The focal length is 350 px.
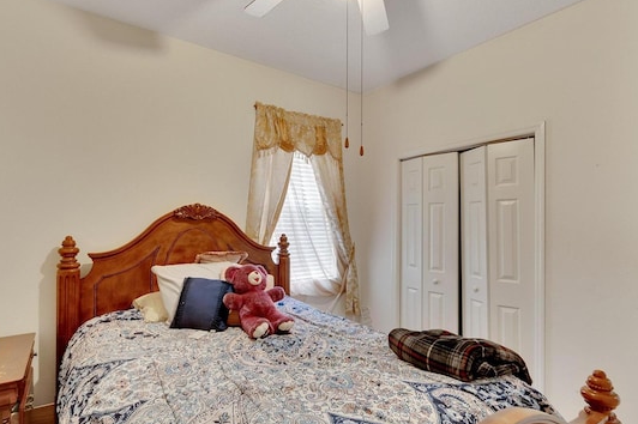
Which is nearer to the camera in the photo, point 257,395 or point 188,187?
point 257,395

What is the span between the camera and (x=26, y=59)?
80.3 inches

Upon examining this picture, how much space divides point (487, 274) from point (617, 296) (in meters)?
0.73

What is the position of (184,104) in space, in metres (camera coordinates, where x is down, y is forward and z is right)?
(-0.78, 2.59, -0.99)

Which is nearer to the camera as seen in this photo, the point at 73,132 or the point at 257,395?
the point at 257,395

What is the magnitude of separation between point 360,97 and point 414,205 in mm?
1282

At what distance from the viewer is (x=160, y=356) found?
141 centimetres

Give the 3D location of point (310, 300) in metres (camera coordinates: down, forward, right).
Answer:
(0.82, 3.20, -0.09)

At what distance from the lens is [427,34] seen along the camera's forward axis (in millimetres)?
2533

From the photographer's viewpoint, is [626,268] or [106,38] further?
[106,38]

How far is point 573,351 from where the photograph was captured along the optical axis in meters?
2.11

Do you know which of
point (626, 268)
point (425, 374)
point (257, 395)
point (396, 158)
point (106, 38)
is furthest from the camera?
point (396, 158)

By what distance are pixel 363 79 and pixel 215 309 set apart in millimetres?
2475

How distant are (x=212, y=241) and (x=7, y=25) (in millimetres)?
1698

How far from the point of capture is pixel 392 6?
7.35 feet

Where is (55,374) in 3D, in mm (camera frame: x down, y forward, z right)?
(967, 2008, -1564)

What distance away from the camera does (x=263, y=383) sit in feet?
3.78

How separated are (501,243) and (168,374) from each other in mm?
2249

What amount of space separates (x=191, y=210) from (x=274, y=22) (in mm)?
1395

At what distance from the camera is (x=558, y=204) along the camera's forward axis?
222 cm

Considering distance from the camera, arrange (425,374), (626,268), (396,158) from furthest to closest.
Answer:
1. (396,158)
2. (626,268)
3. (425,374)

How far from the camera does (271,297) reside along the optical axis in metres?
2.19

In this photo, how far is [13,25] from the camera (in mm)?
2012
